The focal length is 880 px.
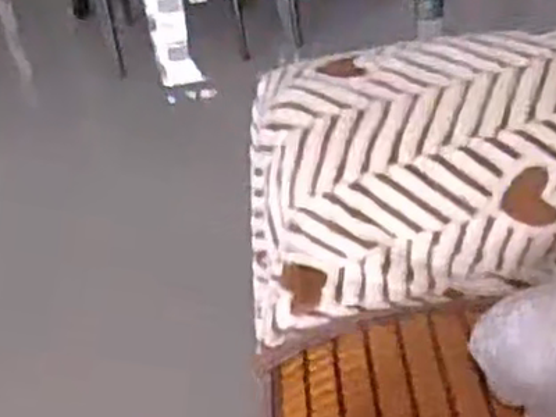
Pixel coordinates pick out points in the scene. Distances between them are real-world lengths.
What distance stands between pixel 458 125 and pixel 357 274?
191mm

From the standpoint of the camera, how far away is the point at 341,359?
87.0 cm

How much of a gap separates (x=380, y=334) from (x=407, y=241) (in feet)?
0.362

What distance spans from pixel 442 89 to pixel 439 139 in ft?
0.225

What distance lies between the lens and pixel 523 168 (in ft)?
2.981

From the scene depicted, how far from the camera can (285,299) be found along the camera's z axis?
0.962 meters

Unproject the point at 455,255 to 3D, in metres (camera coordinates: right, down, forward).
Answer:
(0.190, 0.050, 0.930)

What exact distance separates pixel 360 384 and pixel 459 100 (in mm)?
330

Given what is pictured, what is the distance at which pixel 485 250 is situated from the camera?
36.41 inches

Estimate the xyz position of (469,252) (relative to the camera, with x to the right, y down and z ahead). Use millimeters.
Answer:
(204, 47, 926)

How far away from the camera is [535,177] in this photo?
90.8cm

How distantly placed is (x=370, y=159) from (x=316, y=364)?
22.4 cm

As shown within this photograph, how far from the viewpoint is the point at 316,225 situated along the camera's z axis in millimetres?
941

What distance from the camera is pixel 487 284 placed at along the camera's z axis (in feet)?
3.065

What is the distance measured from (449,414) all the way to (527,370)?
81mm

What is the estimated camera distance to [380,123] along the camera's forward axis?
94.8 centimetres

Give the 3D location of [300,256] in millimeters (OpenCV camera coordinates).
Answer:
(26, 52, 954)

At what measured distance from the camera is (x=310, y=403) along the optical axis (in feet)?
2.762
